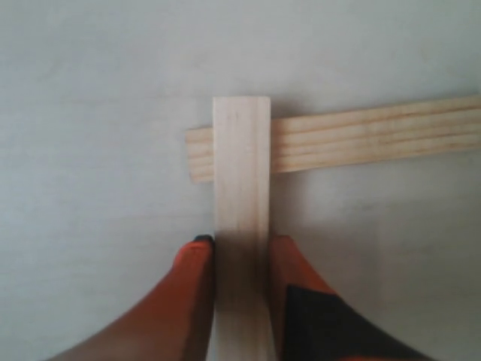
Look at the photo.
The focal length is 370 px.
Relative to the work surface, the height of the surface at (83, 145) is 0.0 cm.
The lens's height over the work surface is 12.7 cm.
